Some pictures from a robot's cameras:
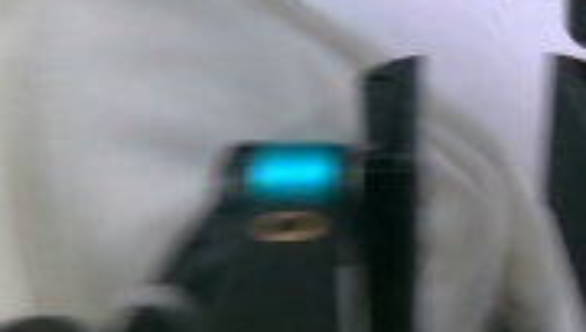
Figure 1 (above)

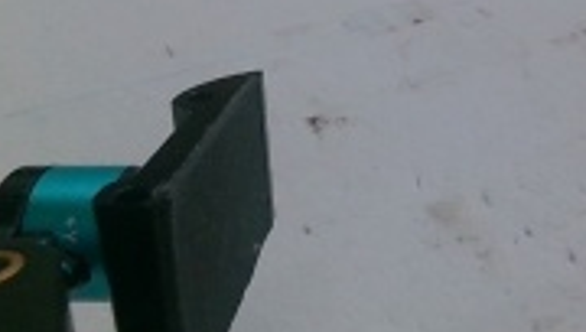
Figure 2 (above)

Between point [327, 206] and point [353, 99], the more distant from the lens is point [353, 99].
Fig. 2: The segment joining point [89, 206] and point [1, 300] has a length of 18 mm.
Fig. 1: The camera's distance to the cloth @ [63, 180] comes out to 169 mm.
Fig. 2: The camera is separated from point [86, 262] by 87 mm.
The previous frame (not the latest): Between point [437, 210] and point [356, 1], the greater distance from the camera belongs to point [356, 1].
